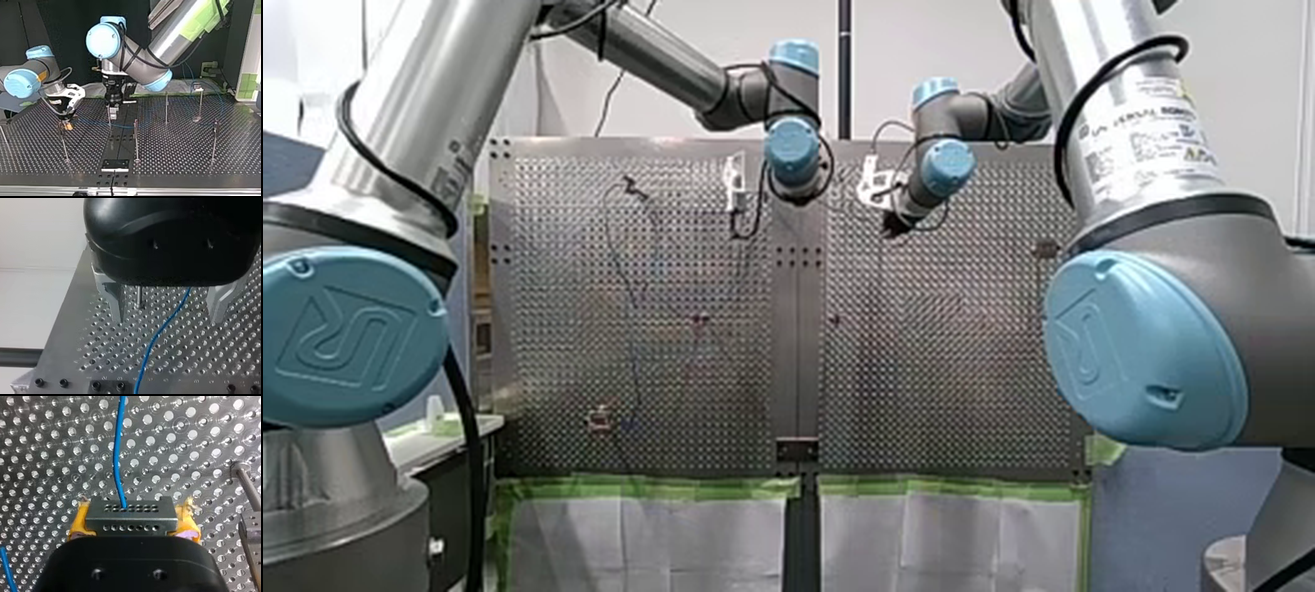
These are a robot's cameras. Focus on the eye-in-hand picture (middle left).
Input: For my depth test, please say which of the point at (45,330) and the thin post located at (139,297) is the farther object.
Output: the point at (45,330)
Input: distance from camera to the point at (172,342)?
Output: 0.37 m
Input: What depth would a depth sensor at the camera report for the point at (66,207)?
Output: 1.40 m
Input: Is the gap between the camera and the point at (163,384) smaller than 0.2 m?
Output: nope
Input: Could you estimate how far the point at (29,281) is from the camera?
Output: 1.62 m
Input: Can you measure the point at (163,384) to the thin post located at (139,297)?
Output: 0.15 m
Input: Can you measure the point at (66,207) to the point at (172,342)?
Output: 1.24 m
